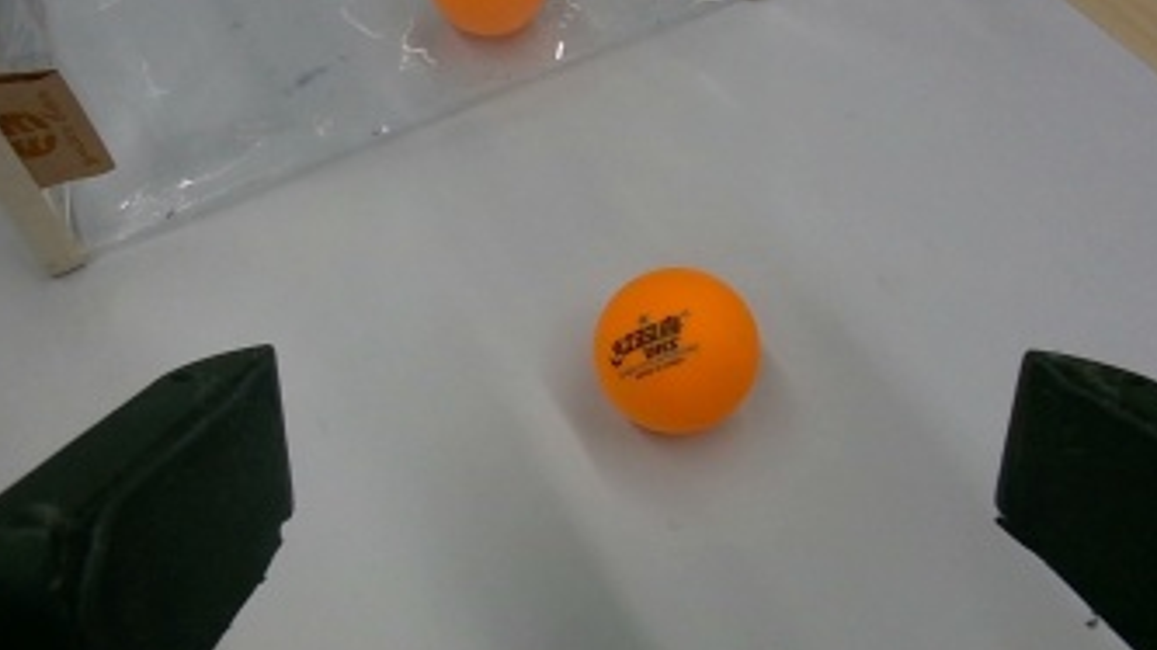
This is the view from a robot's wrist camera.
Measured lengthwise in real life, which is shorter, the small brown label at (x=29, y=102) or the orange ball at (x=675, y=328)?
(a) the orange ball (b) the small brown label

b

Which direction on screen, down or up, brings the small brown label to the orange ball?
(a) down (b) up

a

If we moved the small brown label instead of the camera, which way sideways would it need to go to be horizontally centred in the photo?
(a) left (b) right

b

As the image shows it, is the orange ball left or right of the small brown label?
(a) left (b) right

b

